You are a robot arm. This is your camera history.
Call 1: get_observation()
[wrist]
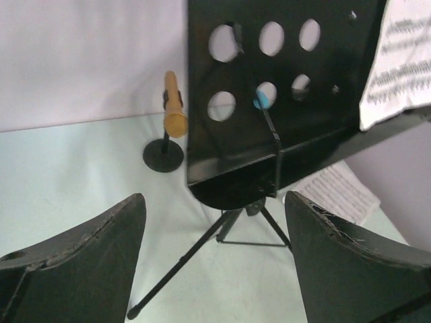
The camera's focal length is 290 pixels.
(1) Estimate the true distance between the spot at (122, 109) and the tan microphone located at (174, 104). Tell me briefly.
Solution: About 31.6 cm.
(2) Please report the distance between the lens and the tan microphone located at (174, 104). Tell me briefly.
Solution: Close to 60.8 cm.
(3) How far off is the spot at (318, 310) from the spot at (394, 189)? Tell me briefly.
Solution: roughly 94.5 cm
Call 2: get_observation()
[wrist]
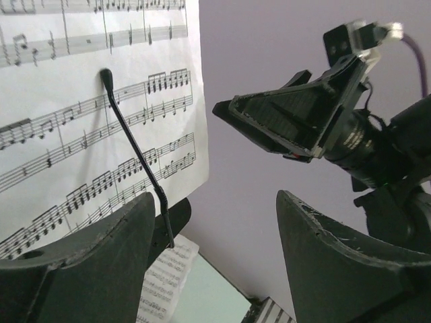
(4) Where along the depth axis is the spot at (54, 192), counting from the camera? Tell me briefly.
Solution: Depth: 15.4 cm.
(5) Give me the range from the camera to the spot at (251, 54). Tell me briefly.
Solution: Estimated at 58.3 cm.
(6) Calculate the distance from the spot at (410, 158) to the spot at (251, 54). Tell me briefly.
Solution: Estimated: 39.3 cm.
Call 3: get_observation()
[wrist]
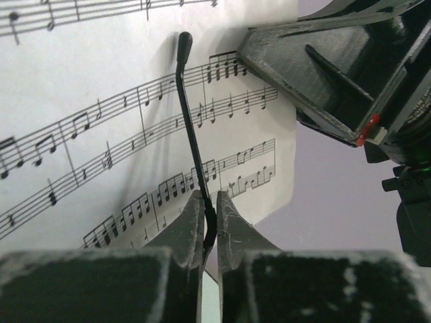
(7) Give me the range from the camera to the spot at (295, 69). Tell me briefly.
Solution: About 13.2 cm from the camera.
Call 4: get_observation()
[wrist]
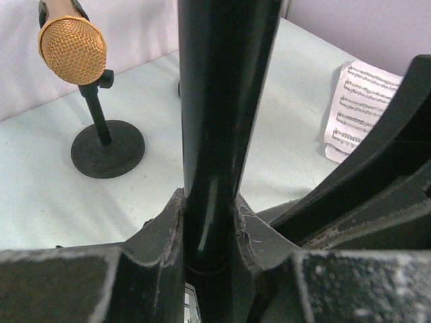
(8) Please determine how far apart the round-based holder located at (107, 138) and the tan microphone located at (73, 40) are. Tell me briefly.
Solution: Roughly 24.9 cm in a straight line.
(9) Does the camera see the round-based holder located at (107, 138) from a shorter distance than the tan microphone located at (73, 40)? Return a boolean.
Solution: False
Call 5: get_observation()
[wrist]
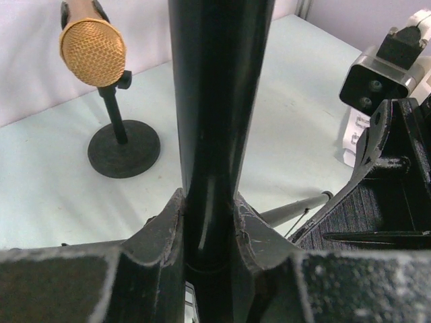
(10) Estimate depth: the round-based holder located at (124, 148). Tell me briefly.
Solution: That's 45.1 cm.
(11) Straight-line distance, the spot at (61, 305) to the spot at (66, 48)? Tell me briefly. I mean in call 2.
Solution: 12.0 cm or so.
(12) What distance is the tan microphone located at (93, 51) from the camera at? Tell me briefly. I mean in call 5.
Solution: 21.3 cm from the camera.
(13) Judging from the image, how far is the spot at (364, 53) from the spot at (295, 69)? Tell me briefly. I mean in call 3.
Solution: Looks like 4.4 cm.
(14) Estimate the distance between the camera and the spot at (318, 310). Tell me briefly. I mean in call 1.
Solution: Looks like 10.0 cm.
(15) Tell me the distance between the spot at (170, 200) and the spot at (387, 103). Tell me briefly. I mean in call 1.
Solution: About 54.3 cm.
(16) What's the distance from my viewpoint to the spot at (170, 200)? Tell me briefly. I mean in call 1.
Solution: It's 74.6 cm away.
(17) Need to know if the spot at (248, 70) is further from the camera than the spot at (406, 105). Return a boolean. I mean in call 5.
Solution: False
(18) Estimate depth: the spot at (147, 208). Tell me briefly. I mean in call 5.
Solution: Roughly 41.0 cm.
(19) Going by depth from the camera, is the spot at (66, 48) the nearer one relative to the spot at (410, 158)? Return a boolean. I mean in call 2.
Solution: True
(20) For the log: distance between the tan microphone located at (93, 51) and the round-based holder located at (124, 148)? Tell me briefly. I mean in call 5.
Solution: Approximately 25.1 cm.
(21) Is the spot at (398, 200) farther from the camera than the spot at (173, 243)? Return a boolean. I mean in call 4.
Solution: True
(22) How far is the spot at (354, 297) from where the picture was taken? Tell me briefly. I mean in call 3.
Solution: It's about 3.0 cm away.
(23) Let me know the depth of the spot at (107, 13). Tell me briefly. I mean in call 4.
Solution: I'd say 50.5 cm.
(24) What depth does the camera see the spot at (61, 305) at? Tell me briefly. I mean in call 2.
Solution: About 6.1 cm.
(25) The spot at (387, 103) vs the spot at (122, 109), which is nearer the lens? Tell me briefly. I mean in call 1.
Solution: The spot at (387, 103), I think.
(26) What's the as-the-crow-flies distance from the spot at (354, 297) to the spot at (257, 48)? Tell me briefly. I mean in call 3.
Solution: Estimated: 11.2 cm.
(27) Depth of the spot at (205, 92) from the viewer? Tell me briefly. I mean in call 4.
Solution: 6.6 cm from the camera.
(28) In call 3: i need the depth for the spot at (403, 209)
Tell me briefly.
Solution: Roughly 21.9 cm.
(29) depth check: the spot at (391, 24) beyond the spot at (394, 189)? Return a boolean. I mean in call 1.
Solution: False
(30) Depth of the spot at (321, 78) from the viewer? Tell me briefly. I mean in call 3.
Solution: Close to 14.0 cm.
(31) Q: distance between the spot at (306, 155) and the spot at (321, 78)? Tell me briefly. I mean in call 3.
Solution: Roughly 43.7 cm.
